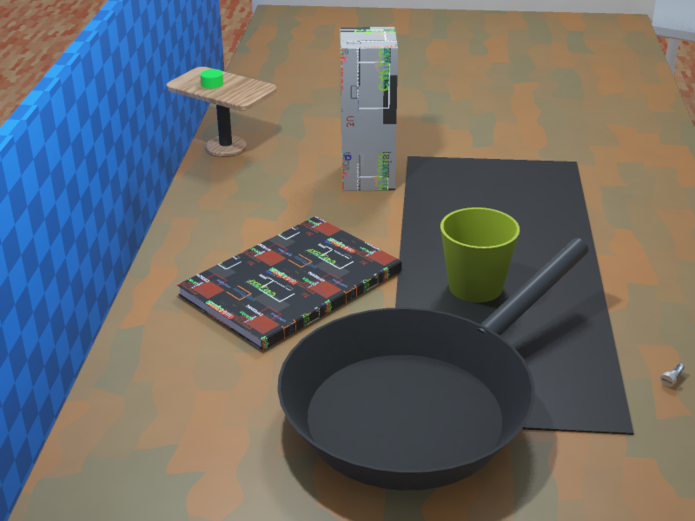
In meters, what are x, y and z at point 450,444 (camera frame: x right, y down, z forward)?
(0.095, 0.170, 0.975)

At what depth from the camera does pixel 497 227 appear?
1.188 meters

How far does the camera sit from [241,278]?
1192 millimetres

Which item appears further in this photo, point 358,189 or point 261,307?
point 358,189

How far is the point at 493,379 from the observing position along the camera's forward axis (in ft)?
3.410

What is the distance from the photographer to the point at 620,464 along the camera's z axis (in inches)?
37.79

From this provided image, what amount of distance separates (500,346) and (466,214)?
20.4 centimetres

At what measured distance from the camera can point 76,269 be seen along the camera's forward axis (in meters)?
1.291

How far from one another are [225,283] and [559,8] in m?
1.064

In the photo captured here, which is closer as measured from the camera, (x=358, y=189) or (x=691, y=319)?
(x=691, y=319)

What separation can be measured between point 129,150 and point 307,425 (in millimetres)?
646

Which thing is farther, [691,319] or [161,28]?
[161,28]

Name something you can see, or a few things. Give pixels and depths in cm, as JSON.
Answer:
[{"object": "cap", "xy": [211, 78], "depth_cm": 143.1}, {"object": "pan", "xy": [414, 388], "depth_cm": 104.3}]

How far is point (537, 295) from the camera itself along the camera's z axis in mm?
1095

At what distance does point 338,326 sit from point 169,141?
74.3 cm

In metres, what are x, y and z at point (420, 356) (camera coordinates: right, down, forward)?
(0.076, 0.099, 1.086)

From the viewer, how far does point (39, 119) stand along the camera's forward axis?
1149mm

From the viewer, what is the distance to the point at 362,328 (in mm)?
1080
